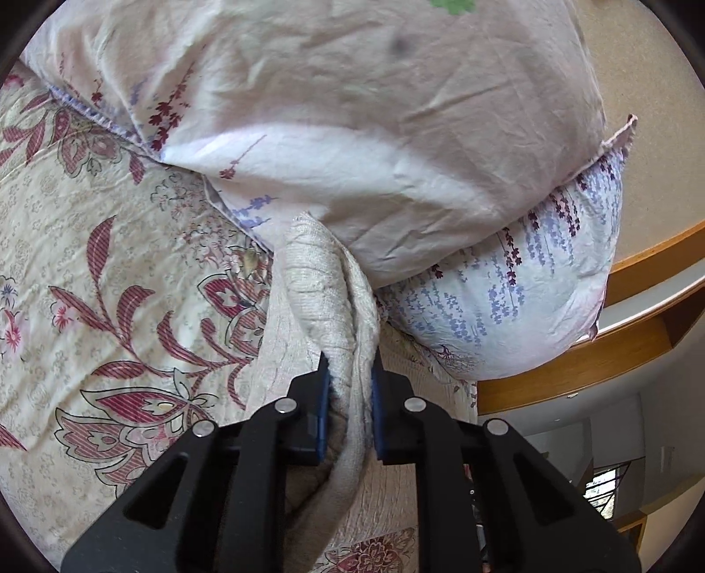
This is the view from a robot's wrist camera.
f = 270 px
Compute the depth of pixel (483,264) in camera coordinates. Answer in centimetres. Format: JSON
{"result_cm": 25.8}
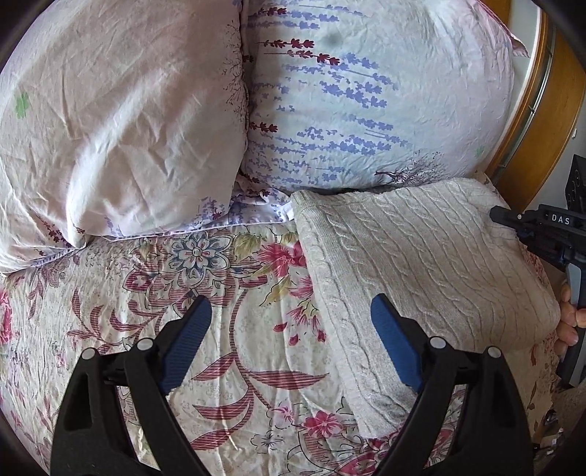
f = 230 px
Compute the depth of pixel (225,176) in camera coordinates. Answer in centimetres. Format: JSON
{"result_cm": 19.6}
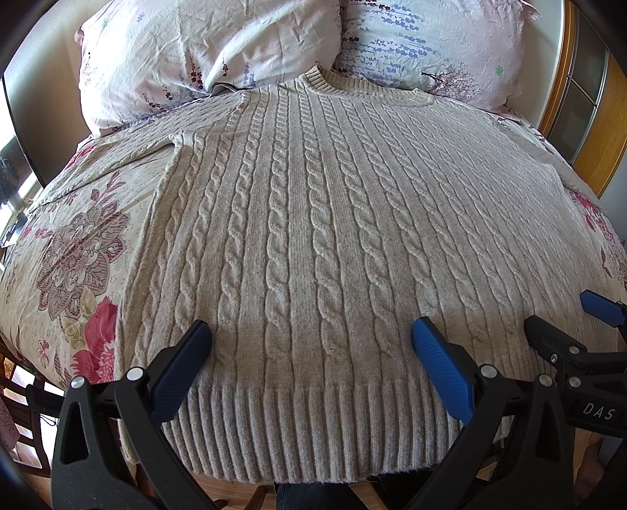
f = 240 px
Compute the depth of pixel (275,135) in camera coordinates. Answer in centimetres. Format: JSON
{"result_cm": 20.8}
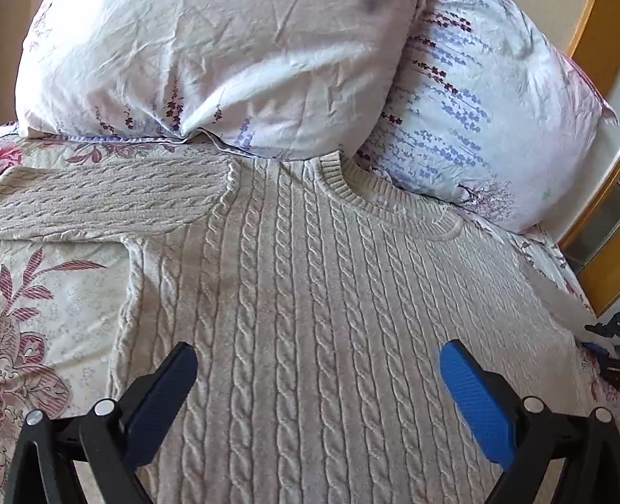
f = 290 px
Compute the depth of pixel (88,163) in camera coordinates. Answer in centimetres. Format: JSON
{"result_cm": 25.1}
